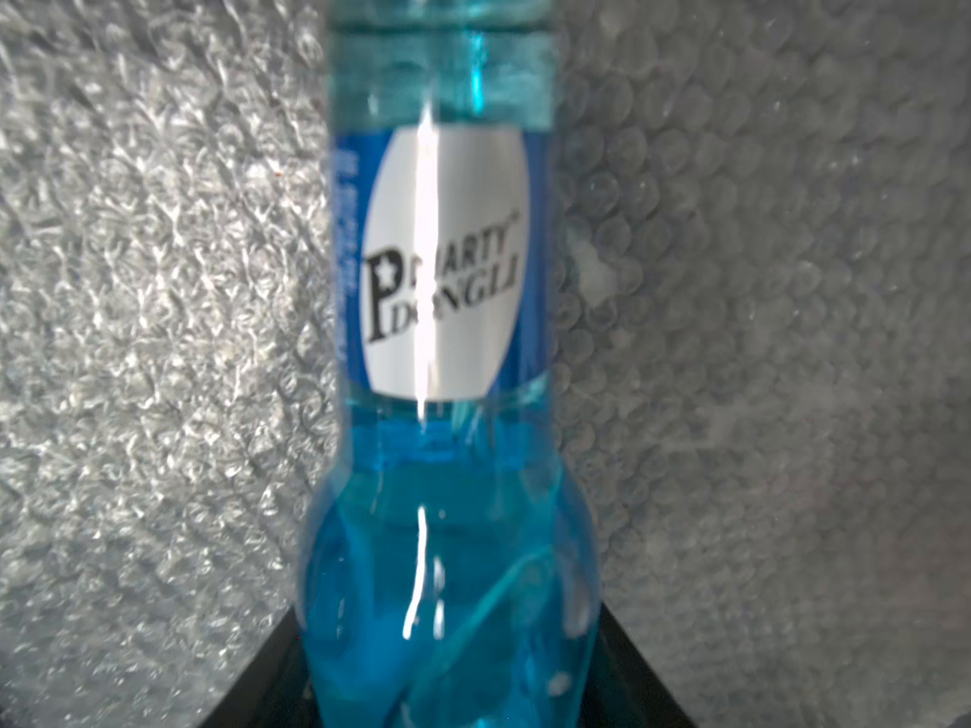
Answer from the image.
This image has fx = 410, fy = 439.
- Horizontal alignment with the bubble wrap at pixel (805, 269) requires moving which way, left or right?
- right
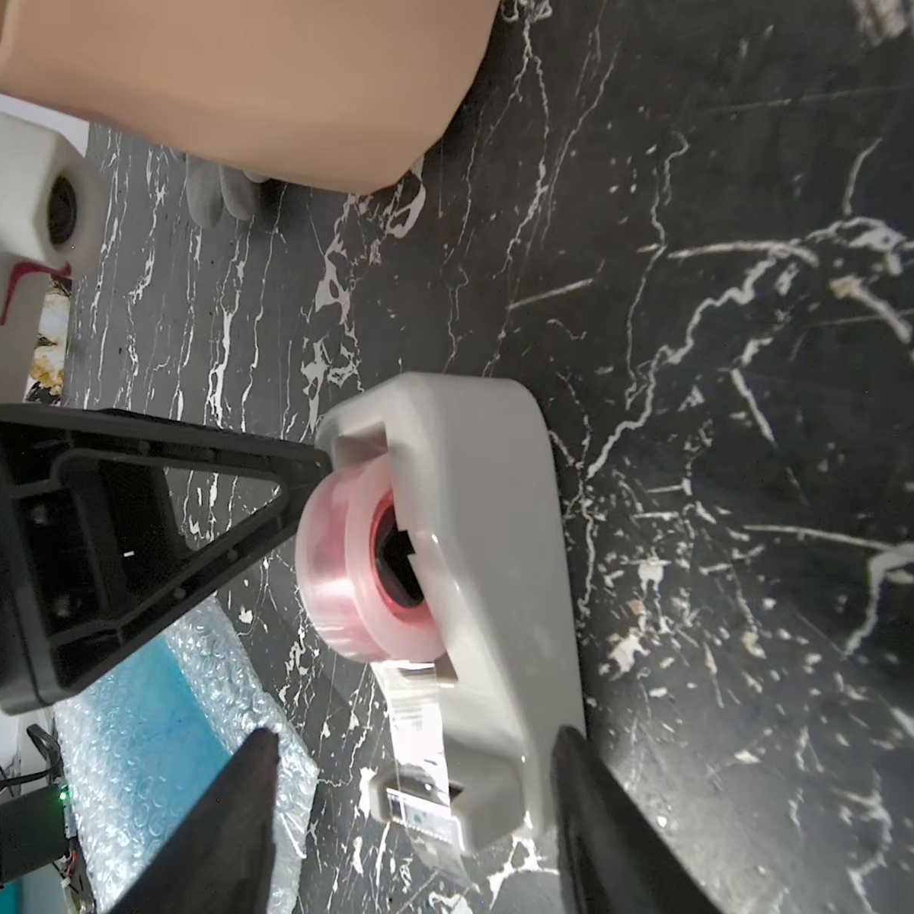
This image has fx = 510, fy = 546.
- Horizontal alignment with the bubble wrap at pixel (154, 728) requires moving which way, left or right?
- left
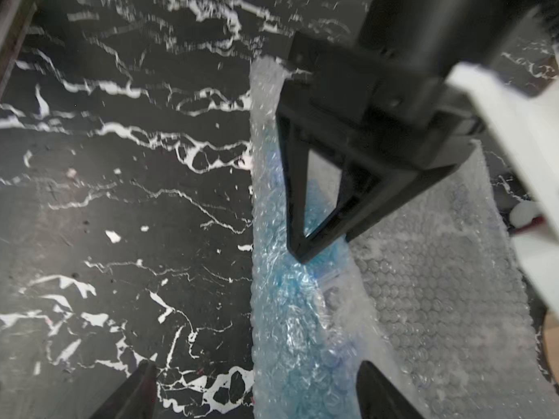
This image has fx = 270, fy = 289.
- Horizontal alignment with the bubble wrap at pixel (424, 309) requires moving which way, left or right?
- right
